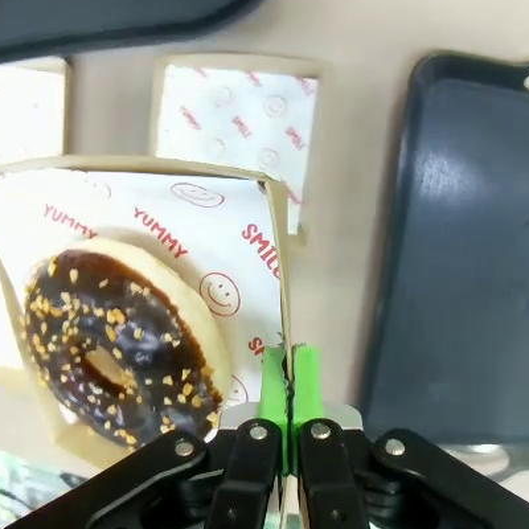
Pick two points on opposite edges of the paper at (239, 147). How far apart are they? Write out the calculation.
Real span: about 12.6 cm
Endpoints: (158, 137), (307, 156)
Span in the image = sqrt((307 - 158)^2 + (156 - 137)^2) = 150 px
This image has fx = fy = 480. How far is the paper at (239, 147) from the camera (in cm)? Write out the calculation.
Distance = focal length * real span / span in the image = 480 * 12.6 / 150 = 40.3 cm
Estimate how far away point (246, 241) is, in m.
0.139
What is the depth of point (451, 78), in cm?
35.1
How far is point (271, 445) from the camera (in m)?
0.103
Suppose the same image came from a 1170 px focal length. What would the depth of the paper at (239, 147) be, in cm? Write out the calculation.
Distance = focal length * real span / span in the image = 1170 * 12.6 / 150 = 98.3 cm
